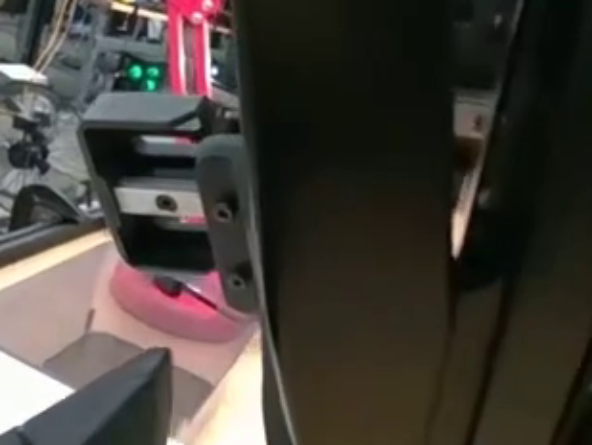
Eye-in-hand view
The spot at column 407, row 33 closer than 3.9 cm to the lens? No.
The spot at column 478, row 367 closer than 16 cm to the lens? Yes.
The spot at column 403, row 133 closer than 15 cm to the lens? Yes.
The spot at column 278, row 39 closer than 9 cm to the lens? Yes.
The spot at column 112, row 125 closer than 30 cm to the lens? Yes.
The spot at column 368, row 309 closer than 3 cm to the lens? No.
